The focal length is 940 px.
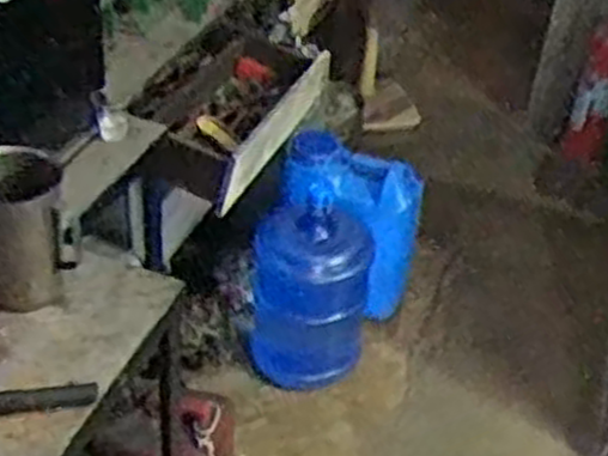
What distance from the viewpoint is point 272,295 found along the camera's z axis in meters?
2.001

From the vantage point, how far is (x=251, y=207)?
7.001 feet

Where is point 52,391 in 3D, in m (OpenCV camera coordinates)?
(-0.310, 0.202, 1.182)

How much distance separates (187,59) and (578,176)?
1328mm

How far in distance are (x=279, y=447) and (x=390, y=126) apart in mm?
1291

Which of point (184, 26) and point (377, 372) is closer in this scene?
point (184, 26)

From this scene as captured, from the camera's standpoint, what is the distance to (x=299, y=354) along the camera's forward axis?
6.881 ft

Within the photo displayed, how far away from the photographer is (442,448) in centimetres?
203.0

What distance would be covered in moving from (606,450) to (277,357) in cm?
75.2

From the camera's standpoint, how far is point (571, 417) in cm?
212.1

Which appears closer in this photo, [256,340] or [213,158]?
[213,158]

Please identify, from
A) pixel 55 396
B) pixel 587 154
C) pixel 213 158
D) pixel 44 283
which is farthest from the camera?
pixel 587 154

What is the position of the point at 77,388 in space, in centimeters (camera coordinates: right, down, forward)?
(-28.1, 19.9, 119.0)

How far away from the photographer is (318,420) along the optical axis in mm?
2051

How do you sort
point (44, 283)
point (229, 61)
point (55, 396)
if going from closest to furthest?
point (55, 396), point (44, 283), point (229, 61)

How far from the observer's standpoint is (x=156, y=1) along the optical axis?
1.847m

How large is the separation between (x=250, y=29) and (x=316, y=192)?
531mm

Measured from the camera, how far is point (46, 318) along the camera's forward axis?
1297 mm

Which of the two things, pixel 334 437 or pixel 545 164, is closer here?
pixel 334 437

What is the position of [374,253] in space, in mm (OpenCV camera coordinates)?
(156, 56, 2094)

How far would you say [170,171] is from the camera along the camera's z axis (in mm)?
1735

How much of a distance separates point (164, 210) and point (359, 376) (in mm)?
611

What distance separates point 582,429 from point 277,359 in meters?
0.704
